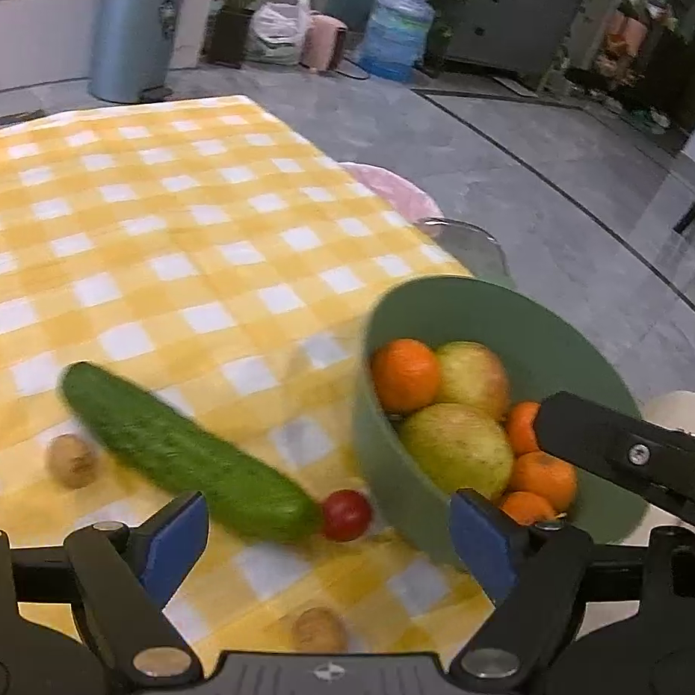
If the cucumber drifted to the right in the image and the cherry tomato seen at (347, 516) didn't move, would the two get closer horizontally?
[1] no [2] yes
2
If the photo were rotated 180 degrees, which side would the cucumber end up on, right or left?
[1] right [2] left
1
